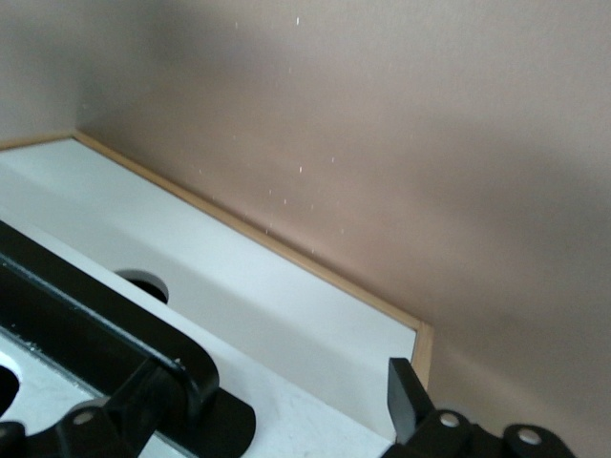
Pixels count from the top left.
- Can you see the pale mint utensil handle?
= No
- Locate a panel with one point.
= (306, 420)
